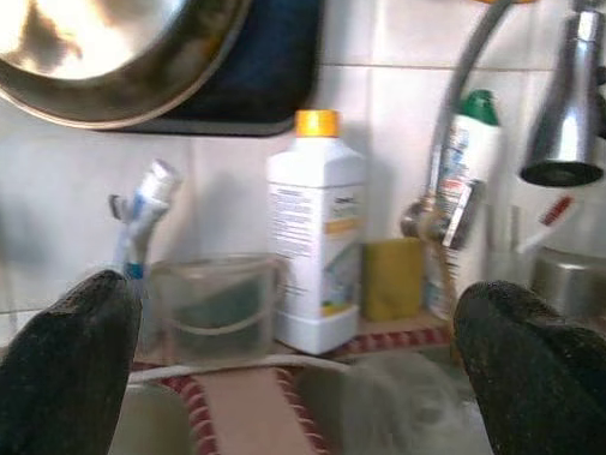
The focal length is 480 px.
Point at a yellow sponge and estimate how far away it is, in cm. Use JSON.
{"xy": [393, 262], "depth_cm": 53.8}
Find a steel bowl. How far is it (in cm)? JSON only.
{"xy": [96, 60], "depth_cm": 37.7}
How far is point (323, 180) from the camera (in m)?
0.422
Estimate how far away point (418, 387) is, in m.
0.473
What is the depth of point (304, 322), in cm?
46.4
